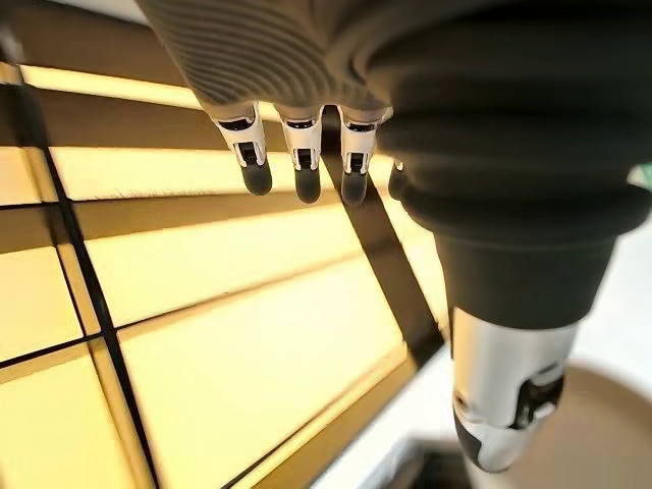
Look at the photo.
i need the depth for the spot at pixel column 492, row 268
Report lengths in cm. Answer in JSON. Answer: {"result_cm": 6.9}
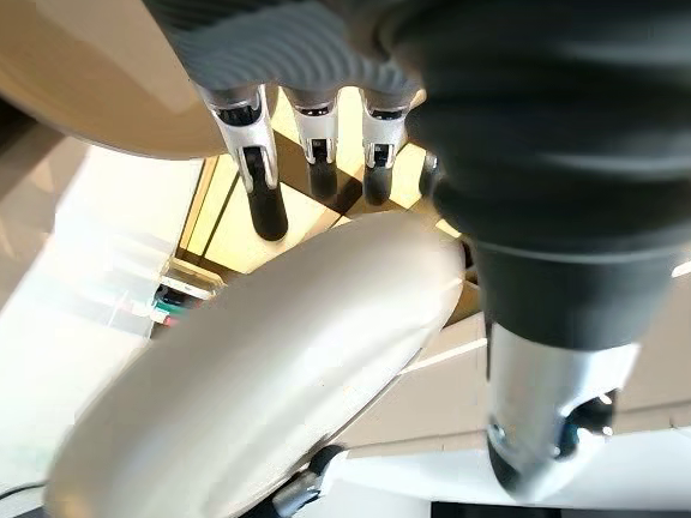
i need the depth for the spot at pixel column 90, row 480
Report lengths in cm. Answer in JSON. Answer: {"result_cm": 9.6}
